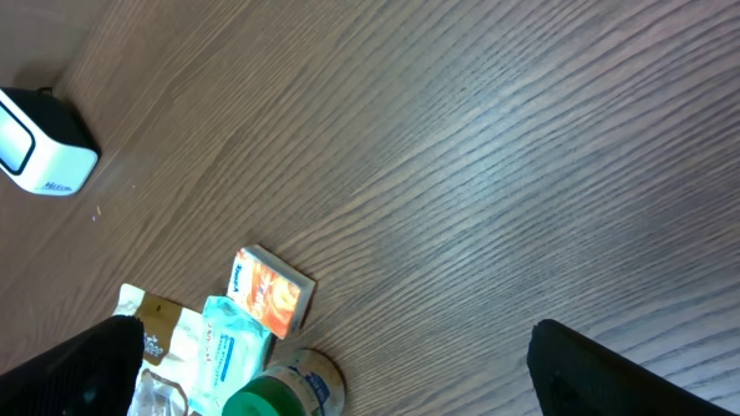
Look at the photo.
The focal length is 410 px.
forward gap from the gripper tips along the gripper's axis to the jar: 15 cm
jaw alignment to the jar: left: 3 cm and down: 20 cm
